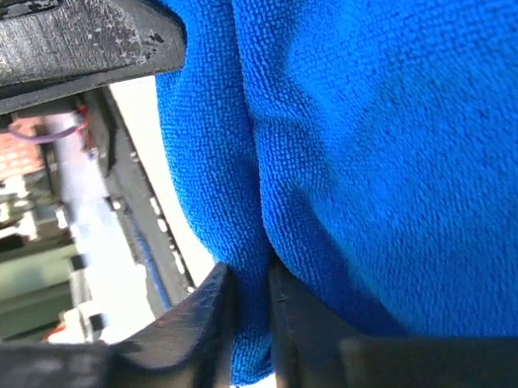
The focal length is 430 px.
The left-right offset of the blue towel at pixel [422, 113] with respect to the end effector is 0.036 metres right.
